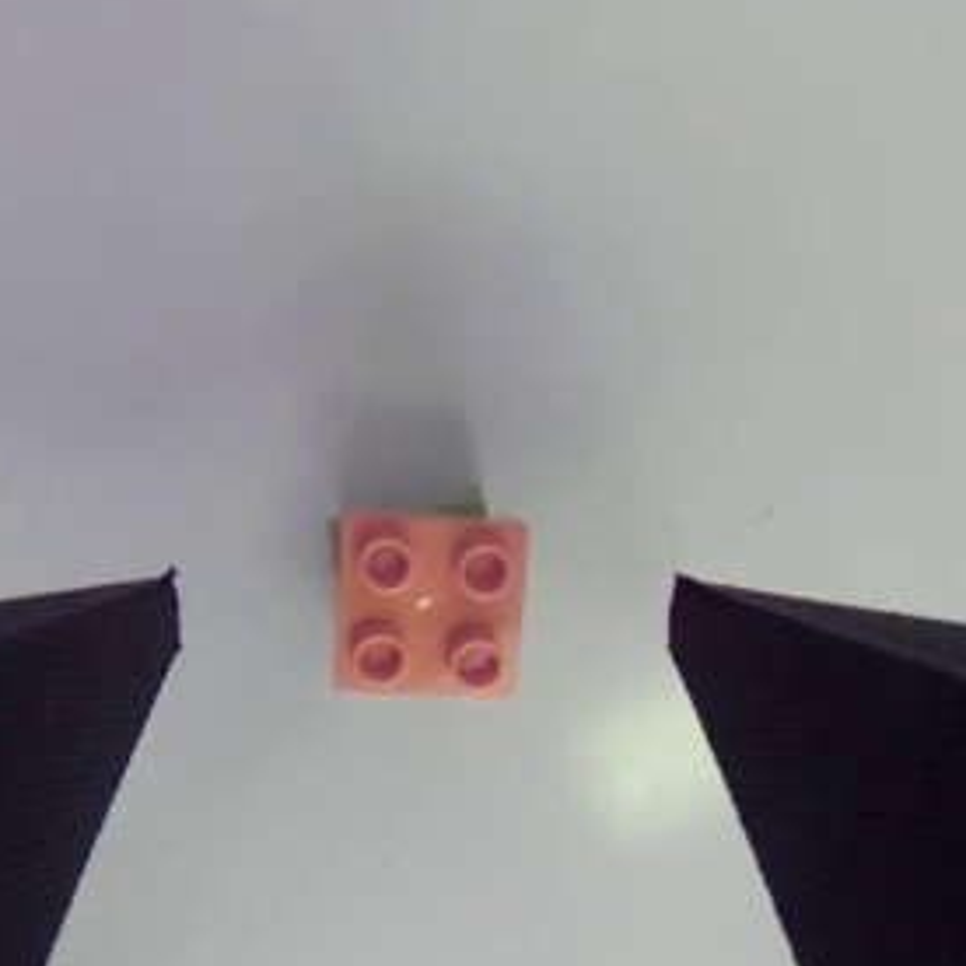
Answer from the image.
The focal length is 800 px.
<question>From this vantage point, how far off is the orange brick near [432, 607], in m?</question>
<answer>approximately 0.134 metres</answer>
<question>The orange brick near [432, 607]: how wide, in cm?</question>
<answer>approximately 3.1 centimetres</answer>
